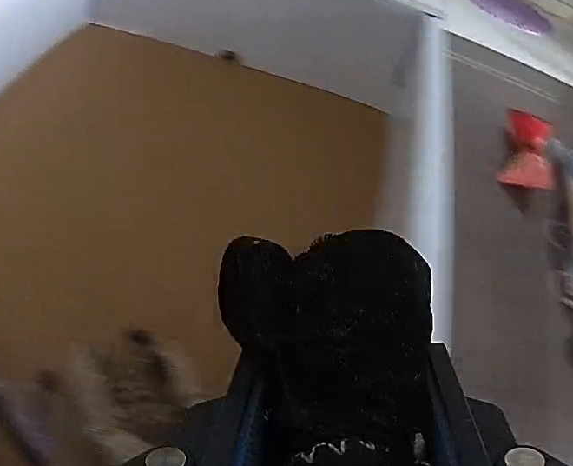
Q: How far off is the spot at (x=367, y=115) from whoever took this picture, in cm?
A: 45.3
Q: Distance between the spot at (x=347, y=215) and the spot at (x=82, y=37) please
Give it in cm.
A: 28.4
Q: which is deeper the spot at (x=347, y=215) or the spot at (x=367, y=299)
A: spot at (x=347, y=215)
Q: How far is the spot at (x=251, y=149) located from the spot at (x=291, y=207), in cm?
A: 5.9
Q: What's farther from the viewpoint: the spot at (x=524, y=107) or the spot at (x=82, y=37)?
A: spot at (x=524, y=107)
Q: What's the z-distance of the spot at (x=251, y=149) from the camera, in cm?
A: 38.7
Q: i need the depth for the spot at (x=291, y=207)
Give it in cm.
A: 35.9
